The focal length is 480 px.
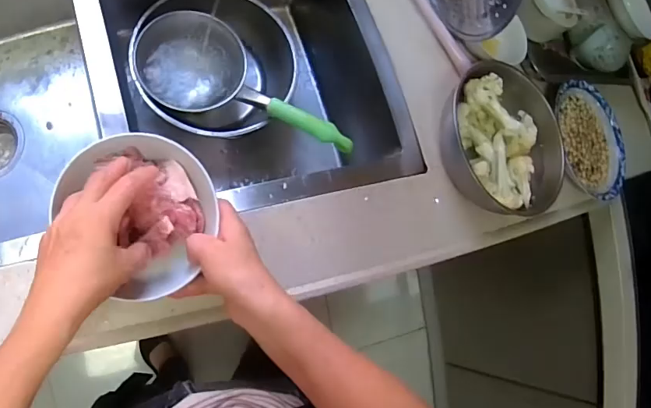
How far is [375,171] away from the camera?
0.56 meters

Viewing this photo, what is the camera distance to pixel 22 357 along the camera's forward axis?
25.7 cm

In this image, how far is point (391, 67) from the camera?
58.3 cm

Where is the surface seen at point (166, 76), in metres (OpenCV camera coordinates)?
(-0.211, -0.180, 0.625)

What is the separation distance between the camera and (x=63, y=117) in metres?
0.61

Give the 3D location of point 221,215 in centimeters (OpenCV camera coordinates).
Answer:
(-9.2, 1.0, 41.7)

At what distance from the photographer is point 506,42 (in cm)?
62.1

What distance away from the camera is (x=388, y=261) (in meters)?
0.54

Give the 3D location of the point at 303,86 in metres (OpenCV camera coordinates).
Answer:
(-0.026, -0.178, 0.728)

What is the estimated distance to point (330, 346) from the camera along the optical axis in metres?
0.36

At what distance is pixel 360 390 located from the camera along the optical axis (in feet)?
1.15

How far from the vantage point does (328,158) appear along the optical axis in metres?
0.71
